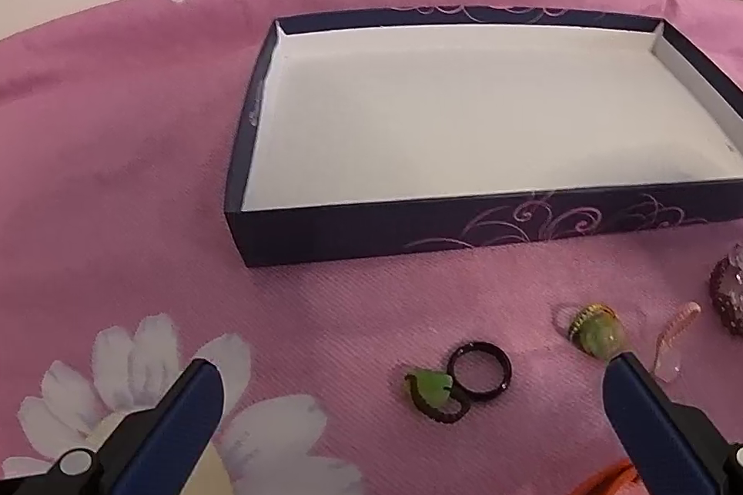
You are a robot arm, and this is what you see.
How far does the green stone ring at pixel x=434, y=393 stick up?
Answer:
It stands 16 millimetres high.
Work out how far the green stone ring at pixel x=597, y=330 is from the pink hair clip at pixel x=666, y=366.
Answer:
Close to 34 millimetres.
